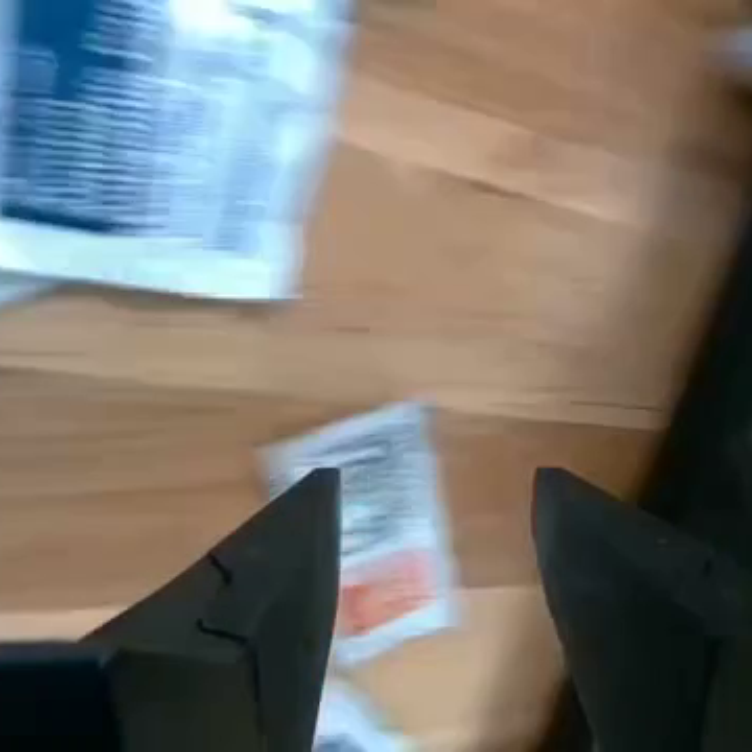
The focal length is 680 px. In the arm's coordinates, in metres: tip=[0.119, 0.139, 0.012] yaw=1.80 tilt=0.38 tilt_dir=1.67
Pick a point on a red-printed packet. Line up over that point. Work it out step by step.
Red-printed packet: at (374, 531)
Going straight down, the gripper lands at: (374, 409)
Gap right in the image ≈ 0.000 m
Gap up in the image ≈ -0.030 m
Image right, in the arm's axes = (cos(yaw), sin(yaw)) = (cos(1.80), sin(1.80)) = (-0.227, 0.974)
Image up, in the arm's axes = (-sin(yaw), cos(yaw)) = (-0.974, -0.227)
Move = gap right × image right + gap up × image up = 0.000 × (-0.227, 0.974) + (-0.030) × (-0.974, -0.227) = (0.029, 0.007) m
Target = tip + move = (0.119, 0.139) + (0.029, 0.007) = (0.148, 0.146) m
Distance to move = √(0.029² + 0.007²) = 0.030 m
Already lined up (within 0.02 m)? 0.030 ≥ 0.02, so no
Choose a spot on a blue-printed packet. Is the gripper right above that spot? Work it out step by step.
Blue-printed packet: at (130, 136)
Going straight down, the gripper lands at: (374, 409)
Gap right in the image ≈ -0.039 m
Gap up in the image ≈ 0.052 m
Image right, in the arm's axes = (cos(yaw), sin(yaw)) = (cos(1.80), sin(1.80)) = (-0.227, 0.974)
Image up, in the arm's axes = (-sin(yaw), cos(yaw)) = (-0.974, -0.227)
Move = gap right × image right + gap up × image up = -0.039 × (-0.227, 0.974) + 0.052 × (-0.974, -0.227) = (-0.042, -0.050) m
Target = tip + move = (0.119, 0.139) + (-0.042, -0.050) = (0.077, 0.089) m
Distance to move = √((-0.042)² + (-0.050)²) = 0.065 m
Lined up (within 0.02 m)? 0.065 ≥ 0.02, so no
